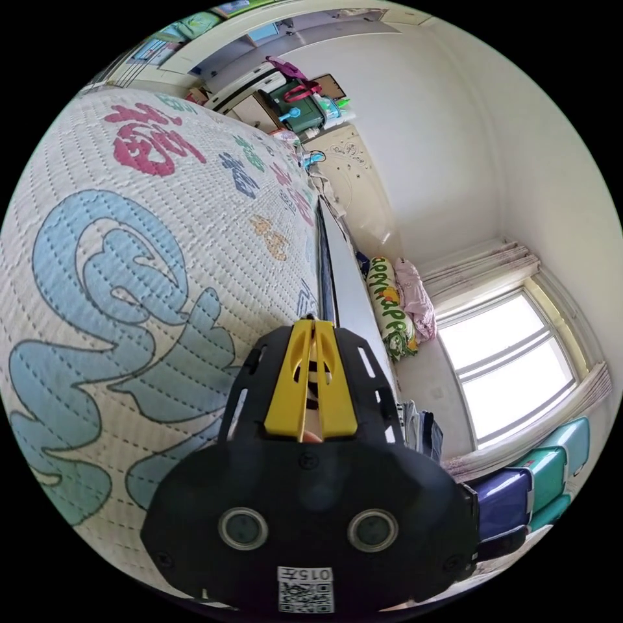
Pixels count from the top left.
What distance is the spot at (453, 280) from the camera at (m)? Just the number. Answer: 1.886
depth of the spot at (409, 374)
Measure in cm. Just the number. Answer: 166.3
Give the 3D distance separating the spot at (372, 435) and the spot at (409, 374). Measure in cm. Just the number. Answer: 194.5
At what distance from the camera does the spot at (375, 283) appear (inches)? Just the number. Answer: 69.9
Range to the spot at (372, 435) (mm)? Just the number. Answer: 57
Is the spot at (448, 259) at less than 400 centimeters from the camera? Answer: yep
